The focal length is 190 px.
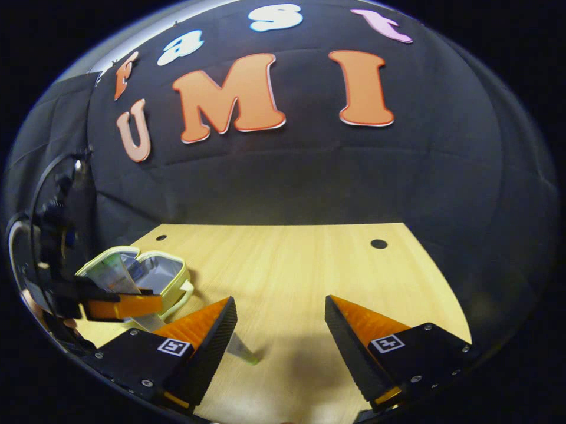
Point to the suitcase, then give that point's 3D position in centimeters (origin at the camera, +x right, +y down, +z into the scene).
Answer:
(158, 271), at (-36.9, 20.0, 45.0)

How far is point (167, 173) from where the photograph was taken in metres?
0.632

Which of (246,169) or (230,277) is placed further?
(246,169)

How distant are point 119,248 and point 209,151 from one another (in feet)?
1.708

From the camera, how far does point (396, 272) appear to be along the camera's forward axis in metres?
0.376

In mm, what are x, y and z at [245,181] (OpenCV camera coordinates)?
(-123, -114, 611)

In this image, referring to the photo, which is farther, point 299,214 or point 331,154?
point 299,214

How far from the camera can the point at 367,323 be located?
0.095 m

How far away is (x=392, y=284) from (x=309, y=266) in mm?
214

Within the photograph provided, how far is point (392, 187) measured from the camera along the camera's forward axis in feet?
1.757

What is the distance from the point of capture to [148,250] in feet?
1.936

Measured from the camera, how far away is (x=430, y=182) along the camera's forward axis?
49.0cm

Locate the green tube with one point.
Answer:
(110, 274)

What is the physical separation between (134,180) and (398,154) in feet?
3.490

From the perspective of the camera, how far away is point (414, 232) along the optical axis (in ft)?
1.981

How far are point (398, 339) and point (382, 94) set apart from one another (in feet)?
1.948

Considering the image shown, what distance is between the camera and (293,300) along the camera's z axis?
1.155 ft

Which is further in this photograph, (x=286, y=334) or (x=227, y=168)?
(x=227, y=168)

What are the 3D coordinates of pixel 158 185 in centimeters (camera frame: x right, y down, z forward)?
(-52.2, -13.4, 67.1)
